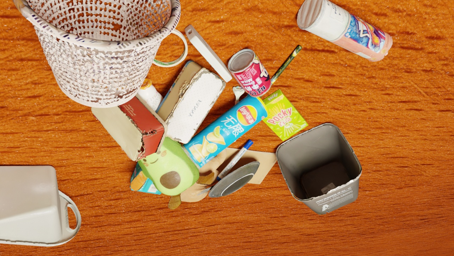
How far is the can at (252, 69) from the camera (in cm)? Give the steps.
Opposite edges: (234, 53), (264, 93)
True span across the view ≈ 11.0 cm
Span in pixels = √((264 - 234)² + (93 - 53)²) = 50 px
Focal length ≈ 330 px
Distance from the camera = focal length × true span / span in pixels = 330 × 11.0 / 50 = 72.6 cm
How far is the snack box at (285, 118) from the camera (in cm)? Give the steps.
Opposite edges: (266, 97), (295, 133)
True span across the view ≈ 12.4 cm
Span in pixels = √((295 - 266)² + (133 - 97)²) = 46 px
Distance from the camera = focal length × true span / span in pixels = 330 × 12.4 / 46 = 89.0 cm
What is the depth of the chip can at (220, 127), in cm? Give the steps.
Opposite edges: (190, 157), (262, 101)
True span across the view ≈ 21.4 cm
Span in pixels = √((262 - 190)² + (157 - 101)²) = 91 px
Distance from the camera = focal length × true span / span in pixels = 330 × 21.4 / 91 = 77.6 cm
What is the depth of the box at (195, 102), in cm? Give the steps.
Opposite edges: (208, 69), (166, 135)
True span across the view ≈ 16.9 cm
Span in pixels = √((208 - 166)² + (135 - 69)²) = 78 px
Distance from the camera = focal length × true span / span in pixels = 330 × 16.9 / 78 = 71.5 cm
